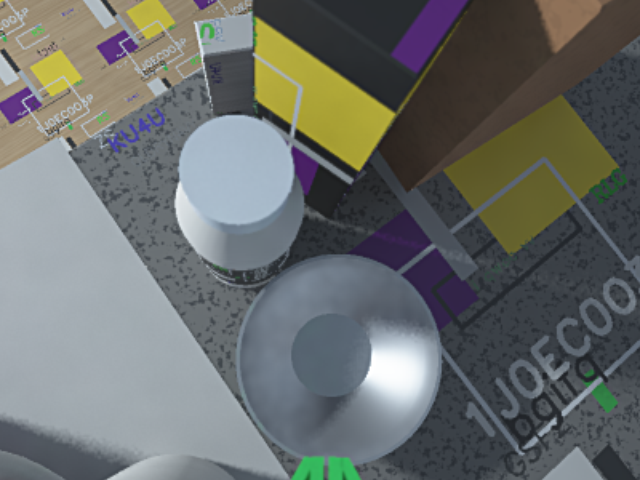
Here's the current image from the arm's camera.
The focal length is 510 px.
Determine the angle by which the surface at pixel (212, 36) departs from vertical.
about 90°

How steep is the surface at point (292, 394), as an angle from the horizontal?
about 42°

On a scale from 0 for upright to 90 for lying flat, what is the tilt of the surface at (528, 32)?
about 0°

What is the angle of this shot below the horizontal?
about 77°

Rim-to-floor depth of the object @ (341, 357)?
about 0.03 m

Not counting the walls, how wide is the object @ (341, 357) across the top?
about 0.09 m

